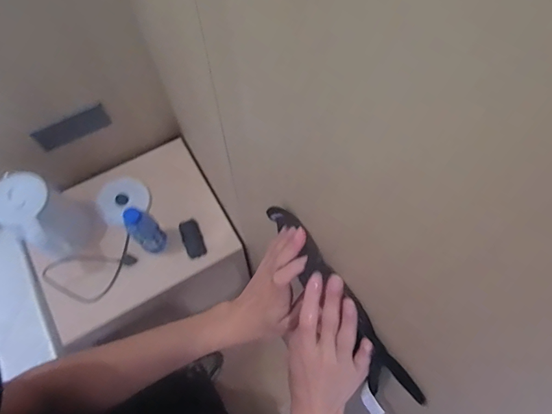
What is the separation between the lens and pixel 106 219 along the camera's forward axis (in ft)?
3.342

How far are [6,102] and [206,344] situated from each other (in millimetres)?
671

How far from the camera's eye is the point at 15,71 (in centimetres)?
76.9

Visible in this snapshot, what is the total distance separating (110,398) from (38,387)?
0.069 m

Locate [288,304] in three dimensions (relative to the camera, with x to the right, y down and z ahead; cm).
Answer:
(1.4, 10.3, 42.7)

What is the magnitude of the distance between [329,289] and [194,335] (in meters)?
0.190

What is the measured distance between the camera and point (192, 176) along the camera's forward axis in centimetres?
107.8

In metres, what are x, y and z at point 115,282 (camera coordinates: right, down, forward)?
(-0.386, 0.182, 0.976)

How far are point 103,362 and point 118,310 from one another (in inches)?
23.02

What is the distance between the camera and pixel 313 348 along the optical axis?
382 mm

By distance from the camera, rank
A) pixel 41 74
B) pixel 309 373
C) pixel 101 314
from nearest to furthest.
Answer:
pixel 309 373
pixel 41 74
pixel 101 314

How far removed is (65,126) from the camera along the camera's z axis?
2.968 ft

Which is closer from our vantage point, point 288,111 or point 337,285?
point 337,285

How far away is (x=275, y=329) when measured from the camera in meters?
0.446

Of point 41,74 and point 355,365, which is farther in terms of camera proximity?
point 41,74

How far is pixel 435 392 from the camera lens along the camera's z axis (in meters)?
1.176

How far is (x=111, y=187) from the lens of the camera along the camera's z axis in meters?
1.022

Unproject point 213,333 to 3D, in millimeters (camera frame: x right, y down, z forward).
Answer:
(-72, 145, 463)

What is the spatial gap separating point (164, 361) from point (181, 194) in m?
0.673

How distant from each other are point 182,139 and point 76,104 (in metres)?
0.273

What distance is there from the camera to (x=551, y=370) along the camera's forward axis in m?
0.995

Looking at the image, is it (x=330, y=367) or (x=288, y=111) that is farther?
(x=288, y=111)

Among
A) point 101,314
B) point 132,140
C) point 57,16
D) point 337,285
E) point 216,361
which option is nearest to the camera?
point 337,285
